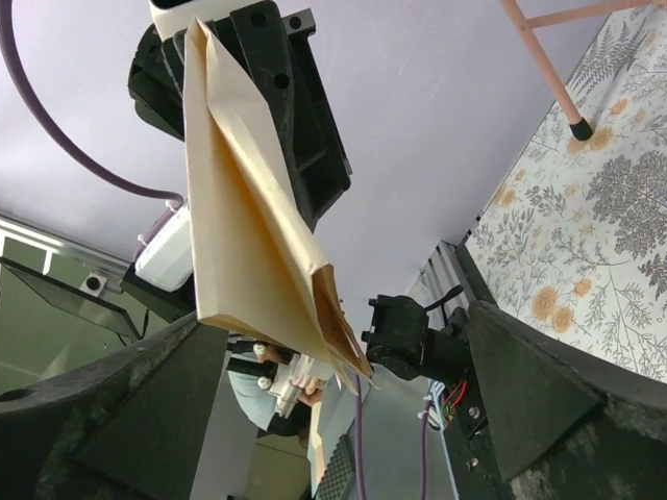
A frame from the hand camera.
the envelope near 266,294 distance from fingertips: 0.047 m
